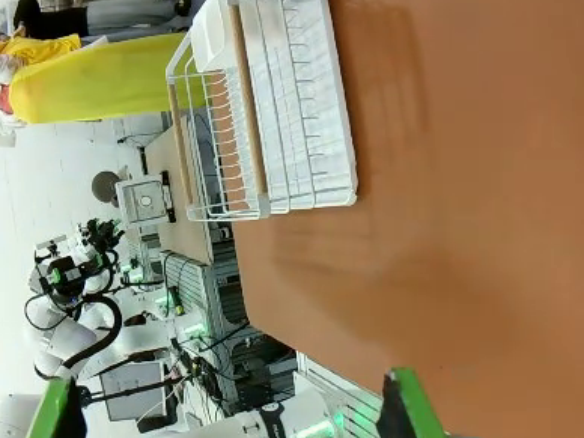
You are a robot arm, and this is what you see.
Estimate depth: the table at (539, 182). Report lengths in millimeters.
About 434 millimeters.
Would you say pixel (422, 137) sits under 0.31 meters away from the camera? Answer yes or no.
no
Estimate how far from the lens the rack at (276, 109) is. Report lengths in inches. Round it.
36 inches, roughly.
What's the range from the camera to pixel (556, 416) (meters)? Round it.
I'd estimate 0.43 meters.
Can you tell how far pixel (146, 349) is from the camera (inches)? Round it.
Pixel (146, 349) sits about 83 inches away.
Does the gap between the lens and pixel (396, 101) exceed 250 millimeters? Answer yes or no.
yes
